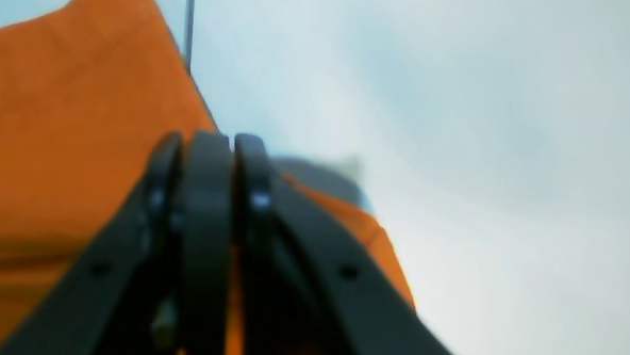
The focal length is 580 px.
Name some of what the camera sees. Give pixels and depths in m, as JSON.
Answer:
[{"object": "table", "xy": [604, 112], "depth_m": 0.149}]

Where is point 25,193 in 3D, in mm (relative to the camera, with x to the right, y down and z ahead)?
(-73, 4, 137)

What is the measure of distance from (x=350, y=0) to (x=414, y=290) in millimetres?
72

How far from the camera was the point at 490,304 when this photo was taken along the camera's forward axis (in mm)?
152

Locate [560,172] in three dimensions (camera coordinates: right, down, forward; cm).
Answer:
(5.7, -0.1, 15.0)

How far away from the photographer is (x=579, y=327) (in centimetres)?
15.5

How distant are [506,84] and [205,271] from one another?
9.3 centimetres

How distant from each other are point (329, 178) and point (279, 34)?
0.036 m

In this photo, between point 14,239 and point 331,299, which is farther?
point 14,239

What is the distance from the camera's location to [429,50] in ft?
0.474

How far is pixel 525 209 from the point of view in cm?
15.0

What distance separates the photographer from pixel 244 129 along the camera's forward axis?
0.142m

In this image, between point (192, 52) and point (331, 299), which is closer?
point (331, 299)

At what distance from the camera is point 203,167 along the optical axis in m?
0.092

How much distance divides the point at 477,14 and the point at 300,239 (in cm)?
8.2

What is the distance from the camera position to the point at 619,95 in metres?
0.149

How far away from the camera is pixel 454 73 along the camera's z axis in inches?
5.73

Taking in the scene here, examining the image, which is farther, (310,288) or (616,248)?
(616,248)
